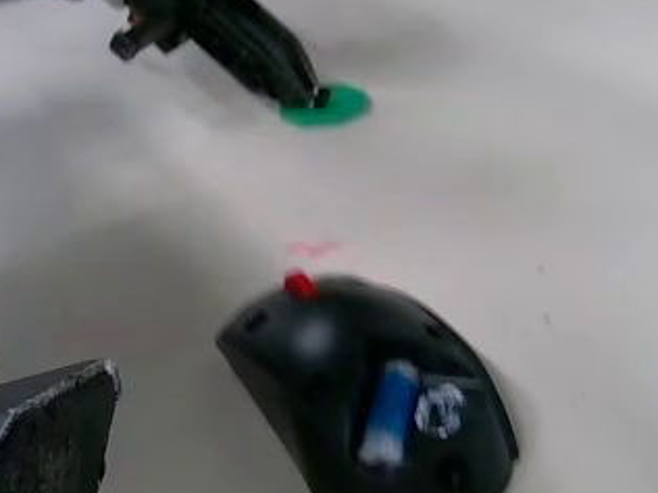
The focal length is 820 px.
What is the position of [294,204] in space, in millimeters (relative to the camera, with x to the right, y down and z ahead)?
(-15, -18, 355)

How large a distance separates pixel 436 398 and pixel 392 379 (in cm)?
1.3

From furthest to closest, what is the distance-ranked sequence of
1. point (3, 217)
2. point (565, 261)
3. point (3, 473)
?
point (3, 217)
point (565, 261)
point (3, 473)

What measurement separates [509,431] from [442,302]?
72 millimetres

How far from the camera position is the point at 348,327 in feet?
0.762

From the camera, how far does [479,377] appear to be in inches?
8.86

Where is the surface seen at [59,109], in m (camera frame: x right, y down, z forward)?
(-0.155, -0.079, 0.477)

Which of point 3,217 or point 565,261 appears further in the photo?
point 3,217

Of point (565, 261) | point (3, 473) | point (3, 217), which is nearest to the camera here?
point (3, 473)

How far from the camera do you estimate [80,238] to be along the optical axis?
1.147 feet

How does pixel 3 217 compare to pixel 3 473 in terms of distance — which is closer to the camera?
pixel 3 473

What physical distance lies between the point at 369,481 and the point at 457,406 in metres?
0.031

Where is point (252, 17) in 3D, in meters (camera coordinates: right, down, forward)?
(-0.038, -0.114, 0.423)

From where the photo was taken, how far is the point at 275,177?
37.6 cm

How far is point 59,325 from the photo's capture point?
11.71 inches

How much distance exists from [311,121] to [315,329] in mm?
203

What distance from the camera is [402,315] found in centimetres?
23.8

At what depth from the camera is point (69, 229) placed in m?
0.358

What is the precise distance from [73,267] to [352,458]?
172 mm

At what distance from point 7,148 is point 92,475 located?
1.250 feet

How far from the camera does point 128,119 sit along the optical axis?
45.1 centimetres

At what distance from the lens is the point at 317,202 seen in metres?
0.354
